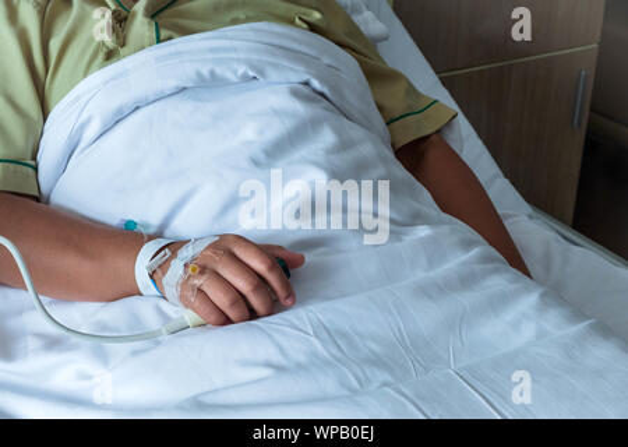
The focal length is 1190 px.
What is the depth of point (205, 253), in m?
1.31
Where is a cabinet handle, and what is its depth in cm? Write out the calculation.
Location: (579, 99)
Endpoints: (575, 127), (584, 70)
Size in pixels = √((584 − 575)² + (127 − 70)²) = 58 px
True size ≈ 12.5 cm
Distance = focal length × true size ÷ size in pixels = 1190 × 12.5 ÷ 58 = 256.5 cm
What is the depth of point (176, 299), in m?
1.32
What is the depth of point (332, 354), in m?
1.23
